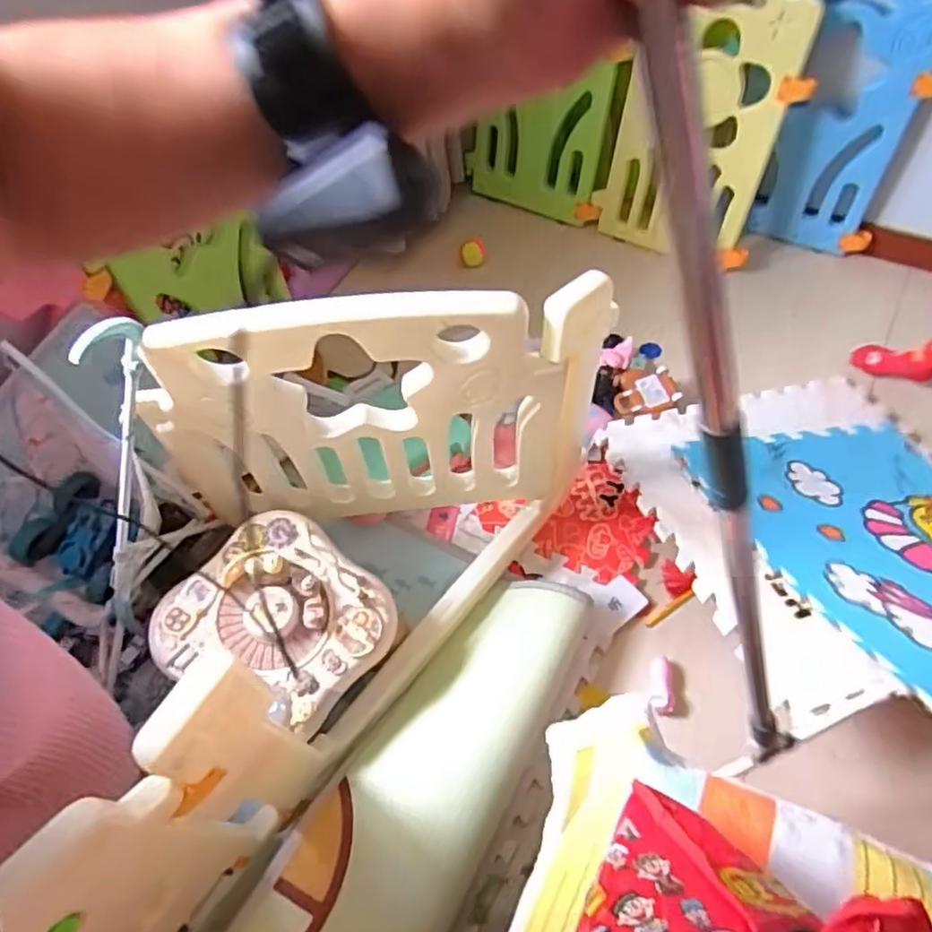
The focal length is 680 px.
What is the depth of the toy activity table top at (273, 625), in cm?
96.7
